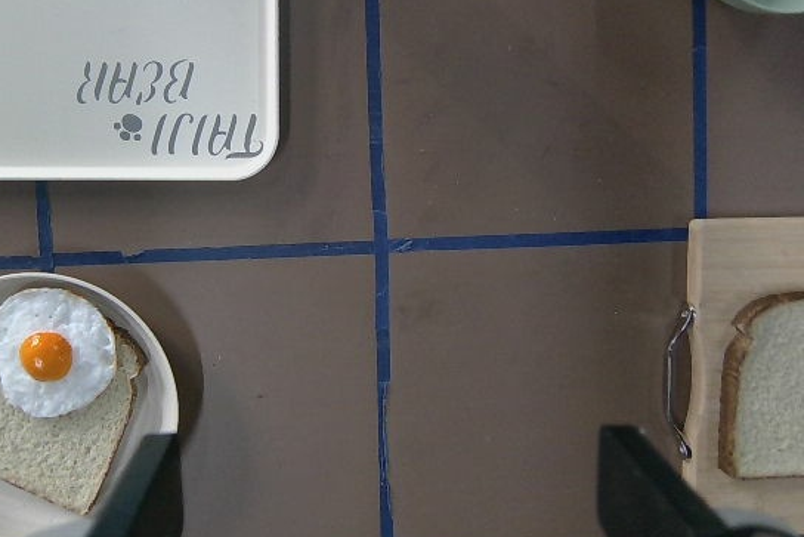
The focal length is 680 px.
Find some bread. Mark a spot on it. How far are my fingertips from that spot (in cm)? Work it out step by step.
Where the fingertips would meet: pixel (386, 449), depth ≈ 16.0 cm
Bread: pixel (763, 366), depth ≈ 48.5 cm
Forward = object depth − fingertip depth = 48.5 − 16.0 = 32.5 cm
Right of the fingertips ≈ 29.1 cm
Down from the fingertips ≈ 6.4 cm
Distance = √(forward² + right² + down²) = √(32.5² + 29.1² + 6.4²) = 44.1 cm
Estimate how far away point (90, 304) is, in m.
0.482
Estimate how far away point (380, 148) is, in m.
0.496
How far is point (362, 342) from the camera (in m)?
0.506
